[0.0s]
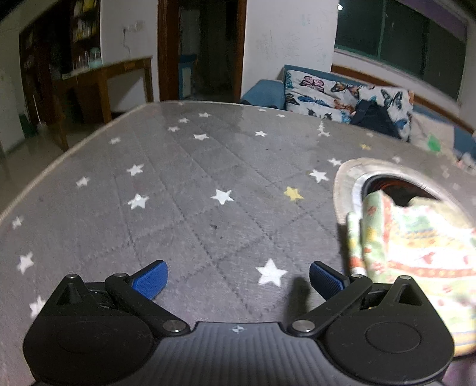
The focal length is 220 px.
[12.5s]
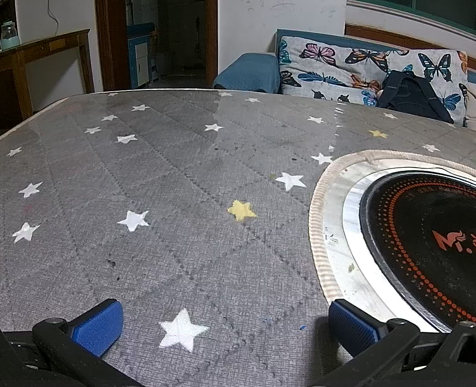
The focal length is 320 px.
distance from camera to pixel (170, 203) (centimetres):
22.8
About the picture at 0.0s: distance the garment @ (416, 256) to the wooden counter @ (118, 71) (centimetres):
203.5
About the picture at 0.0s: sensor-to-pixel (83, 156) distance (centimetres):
27.2
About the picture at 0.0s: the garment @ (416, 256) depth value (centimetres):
15.8
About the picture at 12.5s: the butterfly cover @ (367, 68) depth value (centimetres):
154.0
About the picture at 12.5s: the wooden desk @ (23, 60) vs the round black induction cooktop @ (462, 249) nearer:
round black induction cooktop
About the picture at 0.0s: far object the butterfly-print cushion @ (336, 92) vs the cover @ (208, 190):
butterfly-print cushion
